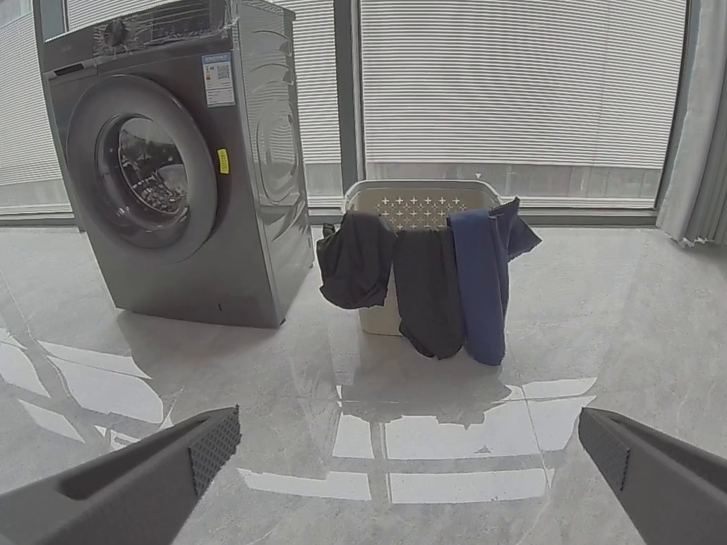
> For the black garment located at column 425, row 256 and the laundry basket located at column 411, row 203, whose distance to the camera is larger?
the laundry basket
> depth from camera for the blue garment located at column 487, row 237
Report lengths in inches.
29.9 in
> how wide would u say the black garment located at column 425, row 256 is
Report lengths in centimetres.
13.7 cm
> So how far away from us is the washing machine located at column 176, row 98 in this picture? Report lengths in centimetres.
67.0 cm
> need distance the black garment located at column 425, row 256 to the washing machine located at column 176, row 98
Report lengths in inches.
24.8 in
